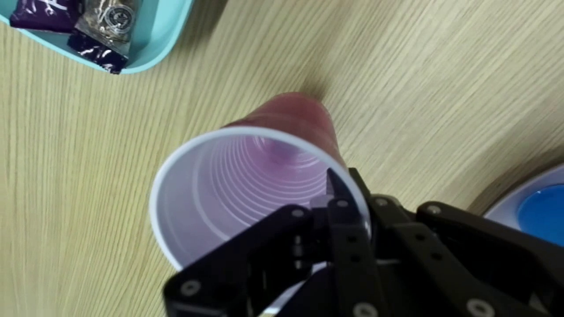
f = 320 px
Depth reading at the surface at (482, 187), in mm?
281 mm
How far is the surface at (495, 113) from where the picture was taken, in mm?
246 mm
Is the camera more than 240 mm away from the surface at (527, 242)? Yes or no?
no
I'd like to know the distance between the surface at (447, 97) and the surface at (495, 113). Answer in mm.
39 mm
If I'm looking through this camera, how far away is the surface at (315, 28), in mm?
235 mm
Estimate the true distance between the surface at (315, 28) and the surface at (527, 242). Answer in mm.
189 mm
